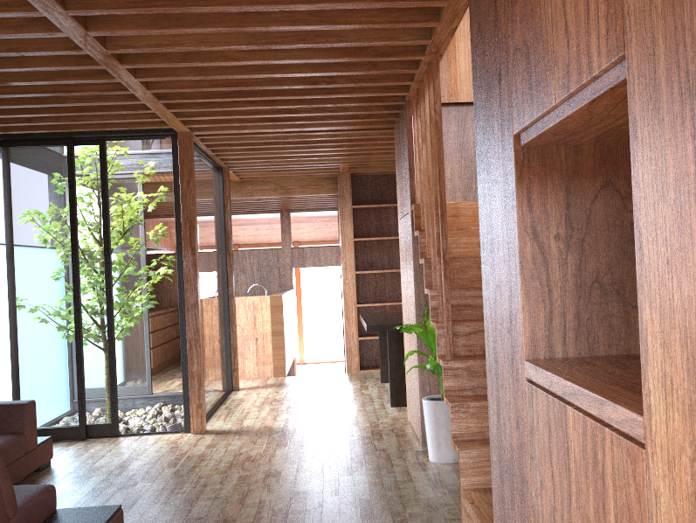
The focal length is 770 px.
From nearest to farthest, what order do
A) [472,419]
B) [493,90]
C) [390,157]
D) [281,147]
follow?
[493,90] → [472,419] → [281,147] → [390,157]

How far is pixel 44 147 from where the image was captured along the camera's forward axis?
597 centimetres

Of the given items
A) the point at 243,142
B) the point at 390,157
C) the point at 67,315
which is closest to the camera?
the point at 67,315

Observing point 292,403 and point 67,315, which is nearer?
point 67,315

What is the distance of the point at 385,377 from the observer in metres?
7.99

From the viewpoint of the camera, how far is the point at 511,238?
2.27 meters

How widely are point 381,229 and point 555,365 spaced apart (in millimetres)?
7280

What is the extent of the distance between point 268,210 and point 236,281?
113 cm

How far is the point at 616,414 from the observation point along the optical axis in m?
1.47

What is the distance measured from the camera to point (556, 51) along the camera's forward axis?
5.71 feet

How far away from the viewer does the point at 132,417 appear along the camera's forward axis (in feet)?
24.5

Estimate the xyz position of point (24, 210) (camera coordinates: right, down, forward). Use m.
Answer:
(-2.44, -0.39, 5.97)

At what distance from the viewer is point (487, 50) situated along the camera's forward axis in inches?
97.6

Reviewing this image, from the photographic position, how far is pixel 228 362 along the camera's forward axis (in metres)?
7.98

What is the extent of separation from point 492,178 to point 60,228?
4.37m

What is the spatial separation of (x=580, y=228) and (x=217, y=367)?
5.49 m

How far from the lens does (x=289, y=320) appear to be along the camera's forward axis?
10021mm

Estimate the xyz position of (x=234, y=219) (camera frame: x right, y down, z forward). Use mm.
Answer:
(-1660, -621, 11442)

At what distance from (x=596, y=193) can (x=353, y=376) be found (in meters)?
6.62

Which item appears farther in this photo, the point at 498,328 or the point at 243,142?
the point at 243,142

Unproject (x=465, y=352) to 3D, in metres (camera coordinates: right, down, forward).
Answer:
(0.62, 0.49, 4.10)

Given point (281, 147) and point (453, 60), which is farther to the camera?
point (453, 60)

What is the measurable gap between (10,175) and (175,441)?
235 centimetres
